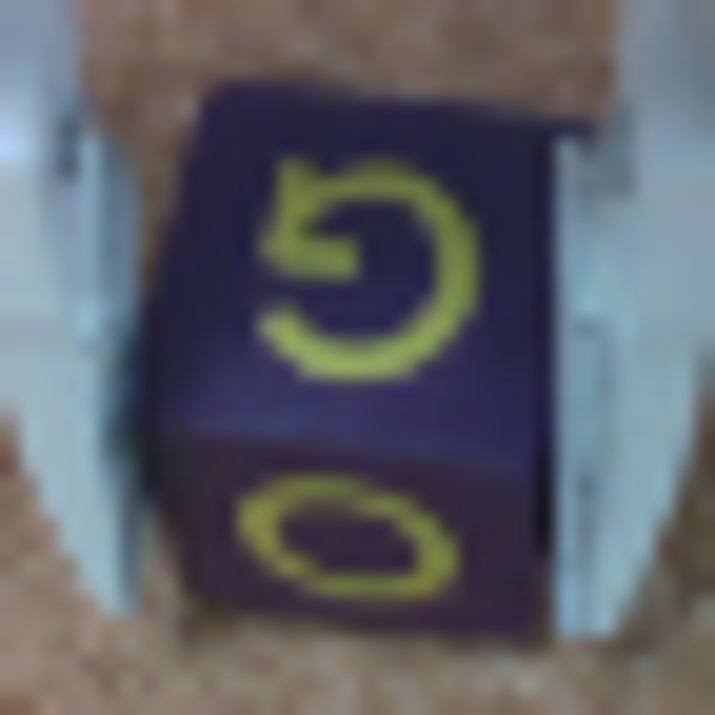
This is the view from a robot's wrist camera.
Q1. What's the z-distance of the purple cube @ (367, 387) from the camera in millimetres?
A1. 174 millimetres

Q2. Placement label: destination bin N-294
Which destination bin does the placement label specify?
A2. N-294

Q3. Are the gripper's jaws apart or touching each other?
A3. Apart, with an object between them

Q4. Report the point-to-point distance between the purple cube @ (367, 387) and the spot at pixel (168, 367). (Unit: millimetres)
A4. 17 millimetres

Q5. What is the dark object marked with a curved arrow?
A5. It is a dark purple cube-shaped block with symbols on its faces.

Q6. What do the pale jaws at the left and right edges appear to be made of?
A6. Possibly plastic or metal

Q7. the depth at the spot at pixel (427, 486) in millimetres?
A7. 176 millimetres

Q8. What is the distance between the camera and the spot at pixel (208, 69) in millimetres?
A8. 226 millimetres

